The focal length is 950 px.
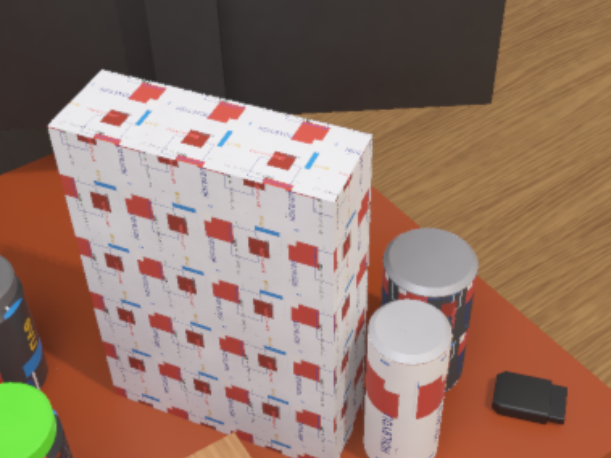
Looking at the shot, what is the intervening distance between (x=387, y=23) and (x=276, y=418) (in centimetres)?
33.4

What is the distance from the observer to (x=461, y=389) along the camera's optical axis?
0.74 meters

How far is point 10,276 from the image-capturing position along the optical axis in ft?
2.20

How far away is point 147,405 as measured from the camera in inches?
28.77

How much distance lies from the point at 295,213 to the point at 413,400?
0.562ft

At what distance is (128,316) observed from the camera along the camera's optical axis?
65.7 cm

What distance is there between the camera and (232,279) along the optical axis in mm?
582

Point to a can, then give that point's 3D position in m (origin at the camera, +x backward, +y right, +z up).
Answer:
[405,384], at (-0.607, 0.063, -0.098)

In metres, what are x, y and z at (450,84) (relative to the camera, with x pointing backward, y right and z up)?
(-0.830, 0.127, 0.126)

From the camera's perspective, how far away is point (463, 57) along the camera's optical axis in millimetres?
811

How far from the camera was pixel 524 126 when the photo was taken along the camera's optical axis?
7.435 ft

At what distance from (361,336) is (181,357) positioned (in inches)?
4.96

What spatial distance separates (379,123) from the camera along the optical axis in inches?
90.00

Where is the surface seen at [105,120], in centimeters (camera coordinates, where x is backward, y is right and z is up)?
(-55.6, -11.7, 6.4)
